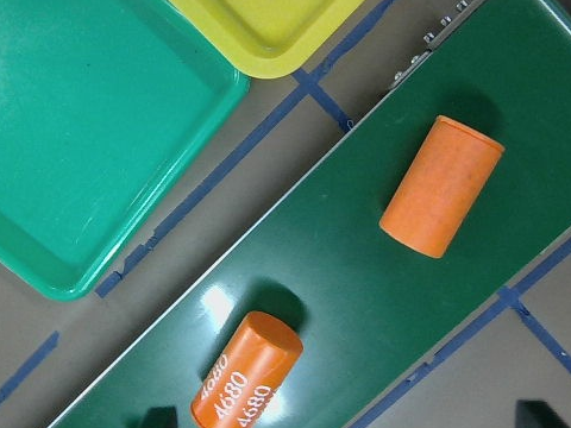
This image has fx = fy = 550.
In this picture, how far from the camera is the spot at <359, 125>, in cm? 36.7
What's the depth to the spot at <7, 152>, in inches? 17.9
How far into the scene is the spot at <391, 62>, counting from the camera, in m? 0.425
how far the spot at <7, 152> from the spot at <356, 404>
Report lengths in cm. 33.9
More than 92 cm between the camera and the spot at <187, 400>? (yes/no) No.
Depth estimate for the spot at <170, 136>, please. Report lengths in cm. 44.3
